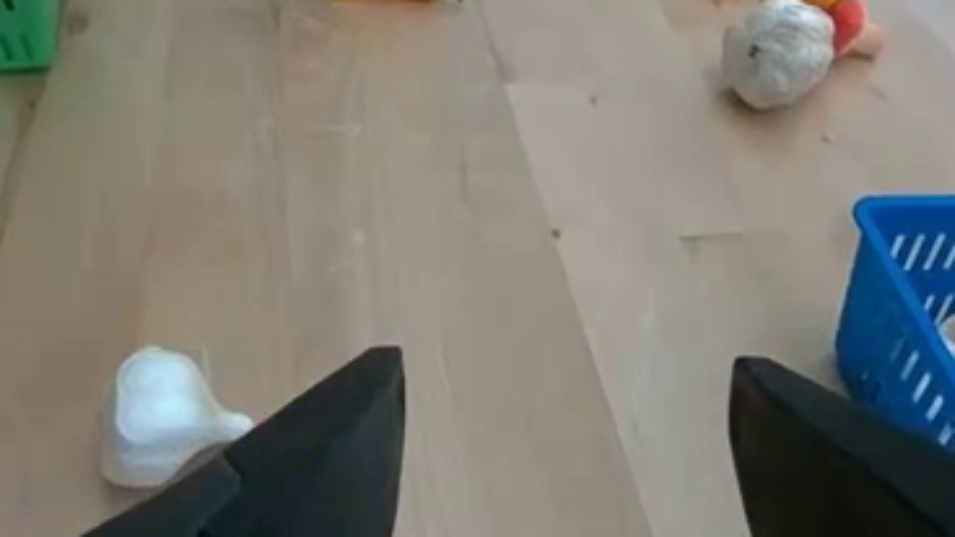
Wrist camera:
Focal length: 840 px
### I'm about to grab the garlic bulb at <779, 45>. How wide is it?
46 millimeters

